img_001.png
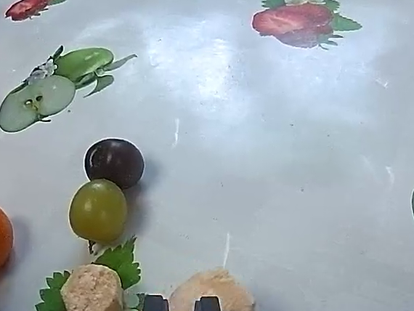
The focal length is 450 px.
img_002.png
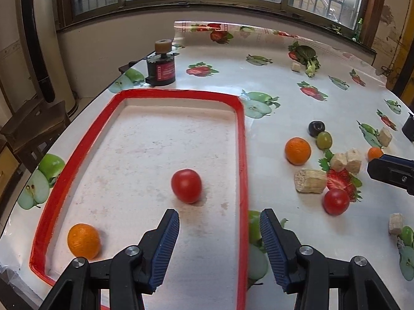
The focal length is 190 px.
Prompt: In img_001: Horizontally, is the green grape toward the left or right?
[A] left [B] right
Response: A

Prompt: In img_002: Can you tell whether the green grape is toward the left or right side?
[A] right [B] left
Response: A

